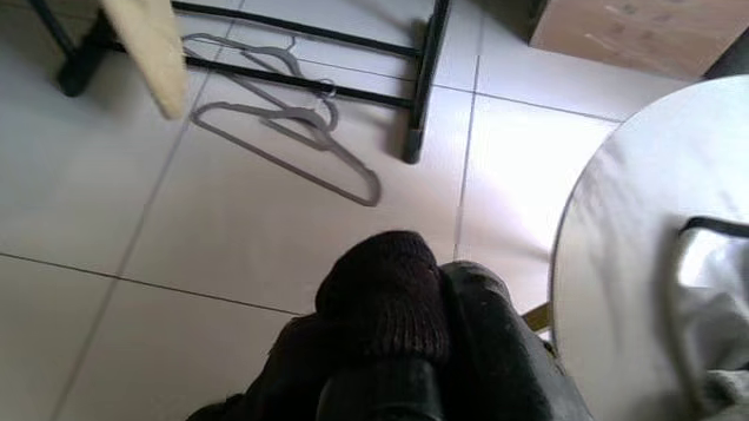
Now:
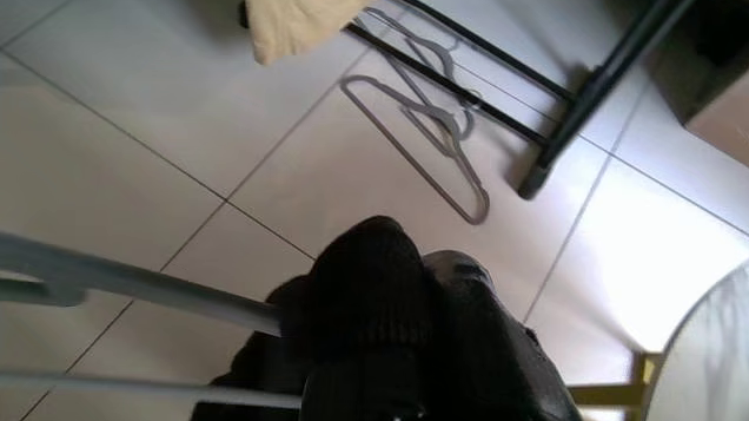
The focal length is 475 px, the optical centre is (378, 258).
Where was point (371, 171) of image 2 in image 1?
[254, 192]
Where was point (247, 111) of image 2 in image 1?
[107, 179]
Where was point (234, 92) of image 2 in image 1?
[86, 165]
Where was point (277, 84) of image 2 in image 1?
[128, 141]
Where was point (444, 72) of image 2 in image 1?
[291, 71]
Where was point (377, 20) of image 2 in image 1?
[207, 44]
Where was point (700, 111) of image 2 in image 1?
[537, 26]
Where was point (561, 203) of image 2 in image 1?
[445, 154]
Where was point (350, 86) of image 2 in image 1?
[203, 117]
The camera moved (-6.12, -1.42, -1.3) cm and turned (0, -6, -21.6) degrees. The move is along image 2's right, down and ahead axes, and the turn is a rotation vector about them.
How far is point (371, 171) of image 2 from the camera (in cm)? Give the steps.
Same point in image 1: (254, 192)
Lens distortion: small
Corrected for the turn = (254, 192) rotated by (0, 6, 21.6) degrees = (337, 162)
Disparity in x = 337 - 371 = -34 px
Pixels from centre = 337 - 378 = -41 px
Depth = (focal length * move right - pixels from centre * move ahead) / disparity = (475 * (-6.12) - (-41) * (-1.3)) / (-34) = (-2907 - 53.3) / (-34) = -2960.3 / (-34) = 87.1 cm
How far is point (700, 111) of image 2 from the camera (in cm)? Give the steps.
Same point in image 1: (537, 26)
Lens distortion: small
Corrected for the turn = (537, 26) rotated by (0, 6, 21.6) degrees = (673, 102)
Disparity in x = 673 - 700 = -27 px
Pixels from centre = 673 - 378 = 295 px
Depth = (focal length * move right - pixels from centre * move ahead) / disparity = (475 * (-6.12) - 295 * (-1.3)) / (-27) = (-2907 - (-383.5)) / (-27) = -2523.5 / (-27) = 93.5 cm
